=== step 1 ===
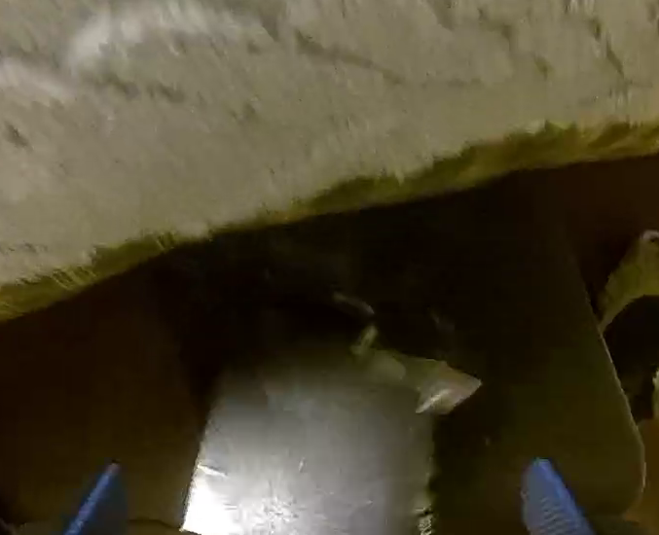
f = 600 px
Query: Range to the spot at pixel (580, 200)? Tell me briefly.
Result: Roughly 53.1 cm from the viewpoint.
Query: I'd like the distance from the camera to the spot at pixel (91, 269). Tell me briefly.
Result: 13.7 cm from the camera.
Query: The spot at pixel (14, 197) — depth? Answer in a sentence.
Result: It's 10.1 cm away.
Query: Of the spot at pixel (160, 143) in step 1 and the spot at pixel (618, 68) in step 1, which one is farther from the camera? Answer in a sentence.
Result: The spot at pixel (618, 68) in step 1 is more distant.
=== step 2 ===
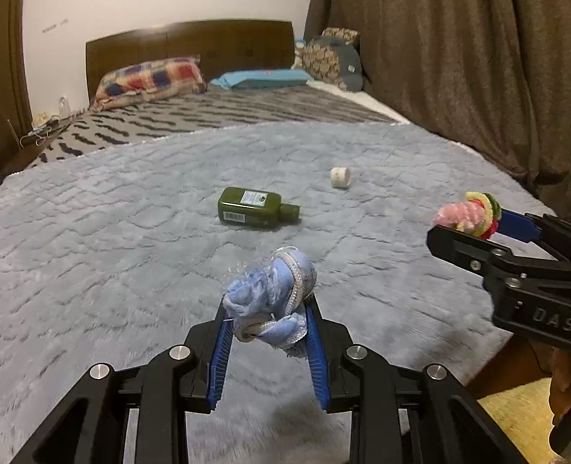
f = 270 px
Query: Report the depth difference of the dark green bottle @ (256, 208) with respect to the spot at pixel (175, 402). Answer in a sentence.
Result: The gap is 29.0 cm.
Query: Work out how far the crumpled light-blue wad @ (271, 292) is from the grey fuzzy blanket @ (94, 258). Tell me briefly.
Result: approx 30.1 cm
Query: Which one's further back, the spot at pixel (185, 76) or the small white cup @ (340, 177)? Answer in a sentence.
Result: The spot at pixel (185, 76) is more distant.
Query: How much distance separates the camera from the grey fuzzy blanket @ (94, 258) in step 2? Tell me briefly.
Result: Estimated at 28.1 cm.
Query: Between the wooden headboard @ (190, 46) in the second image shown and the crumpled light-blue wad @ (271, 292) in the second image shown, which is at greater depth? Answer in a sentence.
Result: It would be the wooden headboard.
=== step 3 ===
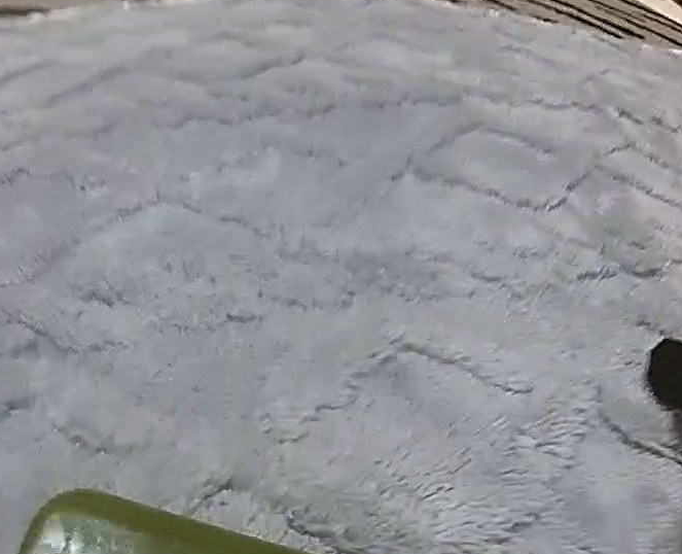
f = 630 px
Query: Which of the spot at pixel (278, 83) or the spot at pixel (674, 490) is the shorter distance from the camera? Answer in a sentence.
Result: The spot at pixel (674, 490) sits closer.
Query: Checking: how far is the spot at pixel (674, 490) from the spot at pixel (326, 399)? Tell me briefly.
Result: roughly 10.0 cm
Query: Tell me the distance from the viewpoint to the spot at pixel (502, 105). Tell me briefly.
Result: Maybe 32.2 cm.
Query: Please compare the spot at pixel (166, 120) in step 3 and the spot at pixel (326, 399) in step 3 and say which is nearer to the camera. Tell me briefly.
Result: Looks like the spot at pixel (326, 399) in step 3.
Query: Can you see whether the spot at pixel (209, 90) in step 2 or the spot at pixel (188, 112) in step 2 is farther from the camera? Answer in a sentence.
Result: It's the spot at pixel (209, 90) in step 2.
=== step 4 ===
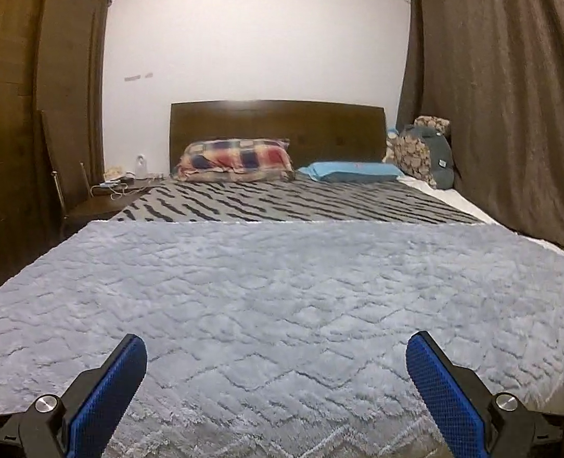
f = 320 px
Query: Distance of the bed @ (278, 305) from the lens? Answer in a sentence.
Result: It's about 51.8 cm away.
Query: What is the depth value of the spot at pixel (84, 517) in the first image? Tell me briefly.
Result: Around 8.9 cm.
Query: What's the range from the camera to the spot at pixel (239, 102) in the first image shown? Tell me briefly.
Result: 10.5 cm or so.
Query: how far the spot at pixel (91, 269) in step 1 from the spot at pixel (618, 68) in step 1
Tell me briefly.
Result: Close to 14.3 cm.
